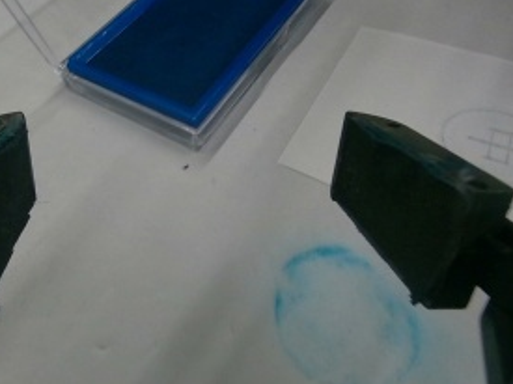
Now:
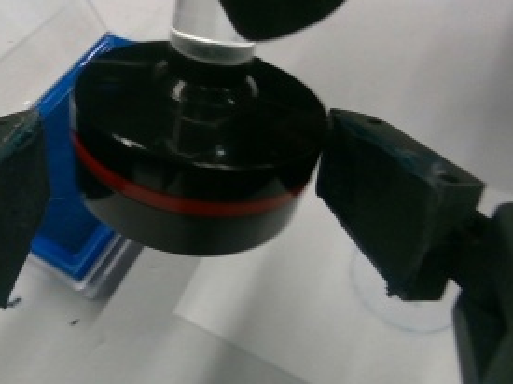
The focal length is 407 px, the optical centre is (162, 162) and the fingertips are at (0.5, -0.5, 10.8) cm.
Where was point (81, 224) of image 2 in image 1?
[197, 80]
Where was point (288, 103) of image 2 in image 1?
out of view
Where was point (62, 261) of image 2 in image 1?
[178, 111]
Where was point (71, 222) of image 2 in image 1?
[187, 79]
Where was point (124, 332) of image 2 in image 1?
[231, 177]
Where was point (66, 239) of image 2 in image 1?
[182, 94]
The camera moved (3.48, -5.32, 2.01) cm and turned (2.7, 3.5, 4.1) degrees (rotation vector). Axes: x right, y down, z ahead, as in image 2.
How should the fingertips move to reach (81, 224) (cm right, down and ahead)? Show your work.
In image 1: (197, 80)
Lens distortion: small
With the camera's turn undone = (197, 80) rotated by (-2.7, -3.5, -4.1) degrees = (167, 99)
Shift in y = 99 - 224 = -125 px
Pixels from centre = 99 - 162 = -63 px
Depth = (focal length * move down - pixels from centre * move ahead) / shift = (407 * (-5.32) - (-63) * 2.01) / (-125) = (-2165.24 - (-126.63)) / (-125) = -2038.61 / (-125) = 16.3 cm
Right of the camera = (x - centre x) * depth / focal length = (81 - 162) * 16.3 / 407 = -3.2 cm
Down from the camera = (y - centre y) * depth / focal length = (224 - 162) * 16.3 / 407 = 2.5 cm
Offset = (right, down, depth) - fingertips = (-3.2, 2.5, 16.3) - (0.5, -0.5, 10.8) = (-3.7, 3.0, 5.5) cm
Would closing now pinch that exact spot? no
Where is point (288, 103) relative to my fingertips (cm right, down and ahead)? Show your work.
In image 1: out of view, so can't triangulate
Depth: about 9.3 cm
Right of the camera = (x - centre x) * depth / focal length = (288 - 162) * 9.3 / 407 = 2.9 cm
Down from the camera = (y - centre y) * depth / focal length = (103 - 162) * 9.3 / 407 = -1.3 cm
Offset = (right, down, depth) - fingertips = (2.9, -1.3, 9.3) - (0.5, -0.5, 10.8) = (2.4, -0.8, -1.5) cm
Would closing now pinch that exact spot? maybe
